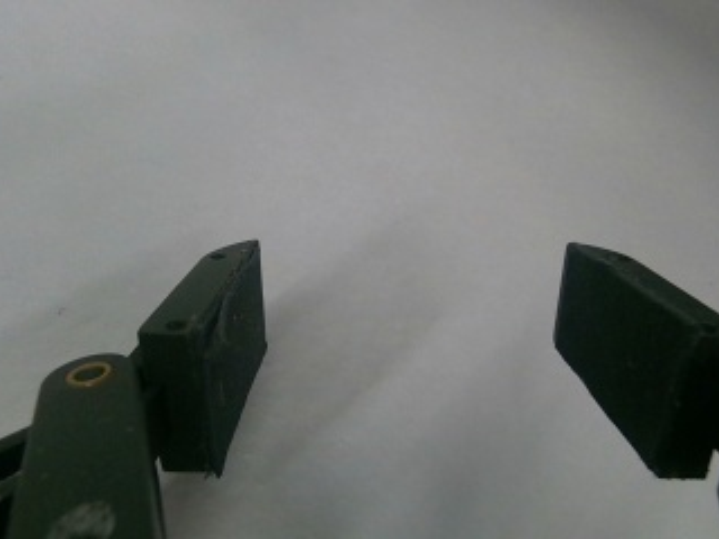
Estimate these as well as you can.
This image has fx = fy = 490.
Operator: Tell me the distance from the viewpoint to the spot at pixel 52,120. I need it in inches.
Robot: 5.0 inches
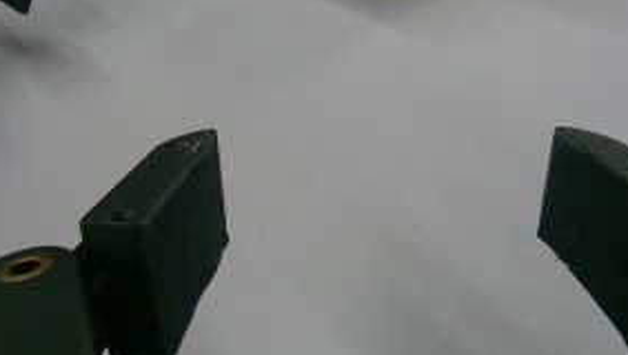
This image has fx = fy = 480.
Operator: Tell me the distance from the viewpoint to the spot at pixel 78,180. I need it in inches.
Robot: 9.6 inches
